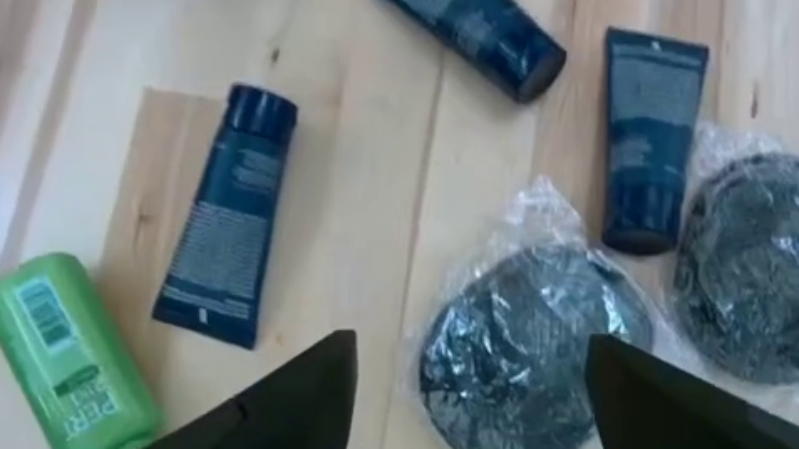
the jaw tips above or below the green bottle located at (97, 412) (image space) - Above.
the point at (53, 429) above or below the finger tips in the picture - Below.
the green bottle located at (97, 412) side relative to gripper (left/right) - Left.
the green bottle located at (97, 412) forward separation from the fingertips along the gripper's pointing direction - 70 millimetres.
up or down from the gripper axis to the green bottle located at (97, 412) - Down.
